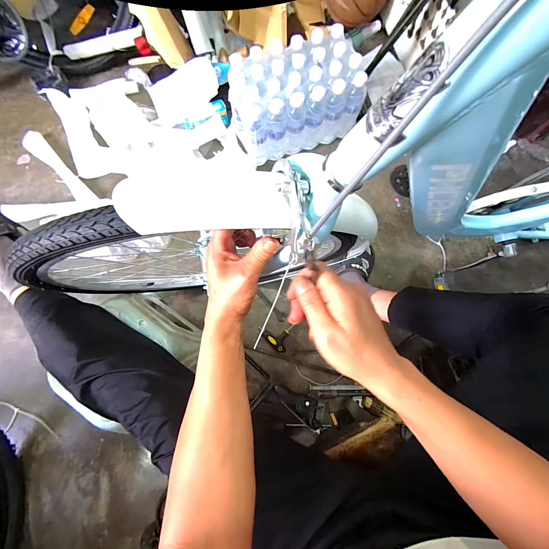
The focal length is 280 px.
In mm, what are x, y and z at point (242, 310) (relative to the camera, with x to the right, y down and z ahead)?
(-38, 43, 335)

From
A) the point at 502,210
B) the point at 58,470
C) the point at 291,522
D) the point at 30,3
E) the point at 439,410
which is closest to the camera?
the point at 439,410

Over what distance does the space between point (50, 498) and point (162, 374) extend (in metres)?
0.558

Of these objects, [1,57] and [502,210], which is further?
[1,57]

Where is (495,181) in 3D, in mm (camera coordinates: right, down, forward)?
(797, -335, 993)

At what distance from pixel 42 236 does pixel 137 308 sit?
0.357 metres

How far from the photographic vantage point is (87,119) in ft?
2.966

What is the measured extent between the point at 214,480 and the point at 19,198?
1.087 m

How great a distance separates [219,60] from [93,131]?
0.514 metres

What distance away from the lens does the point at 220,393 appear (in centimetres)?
31.3

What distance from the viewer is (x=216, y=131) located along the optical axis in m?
0.922

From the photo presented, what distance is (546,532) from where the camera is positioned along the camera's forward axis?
0.755 feet

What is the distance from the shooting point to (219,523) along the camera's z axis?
26.5 cm

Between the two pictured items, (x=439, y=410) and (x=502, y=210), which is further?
(x=502, y=210)

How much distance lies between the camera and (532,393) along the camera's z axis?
1.447ft

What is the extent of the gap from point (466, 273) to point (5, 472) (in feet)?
4.361

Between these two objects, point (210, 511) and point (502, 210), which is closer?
point (210, 511)

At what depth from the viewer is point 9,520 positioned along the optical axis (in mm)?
640

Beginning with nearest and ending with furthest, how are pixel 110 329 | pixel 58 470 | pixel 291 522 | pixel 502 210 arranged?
pixel 291 522, pixel 110 329, pixel 502 210, pixel 58 470

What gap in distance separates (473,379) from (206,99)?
1.051 metres

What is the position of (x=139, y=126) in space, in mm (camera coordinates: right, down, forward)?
(-454, -496, 924)

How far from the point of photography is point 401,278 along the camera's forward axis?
842 millimetres

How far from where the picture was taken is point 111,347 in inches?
20.76
